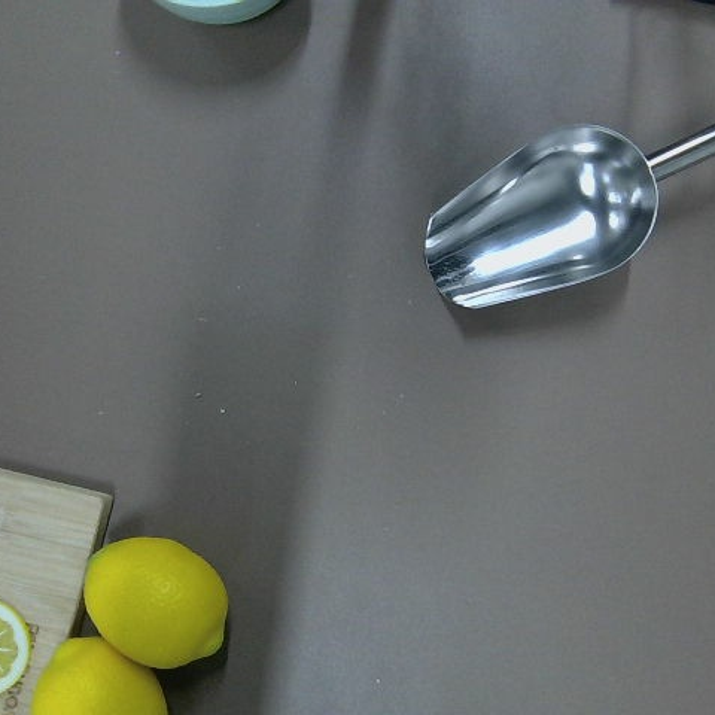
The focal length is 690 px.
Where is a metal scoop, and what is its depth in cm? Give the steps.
Location: (562, 212)
Endpoints: (579, 125), (639, 246)
Size in pixels = √((639 − 579)² + (246 − 125)²) = 135 px
Physical size ≈ 8.6 cm
Distance = focal length × physical size ÷ size in pixels = 690 × 8.6 ÷ 135 = 44.0 cm
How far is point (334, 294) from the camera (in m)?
0.462
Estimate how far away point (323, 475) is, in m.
0.449
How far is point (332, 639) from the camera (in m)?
0.438
